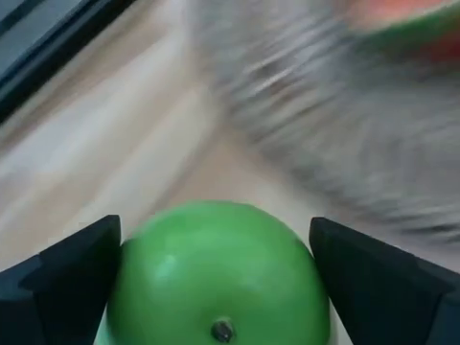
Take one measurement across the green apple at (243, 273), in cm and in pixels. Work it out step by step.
Physical size ≈ 5.9 cm
Opposite edges: (120, 273), (316, 273)
Apparent size = 316 − 120 = 196 px
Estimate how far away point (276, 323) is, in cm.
8.1
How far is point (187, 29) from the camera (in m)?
0.271
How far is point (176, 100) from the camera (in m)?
0.249
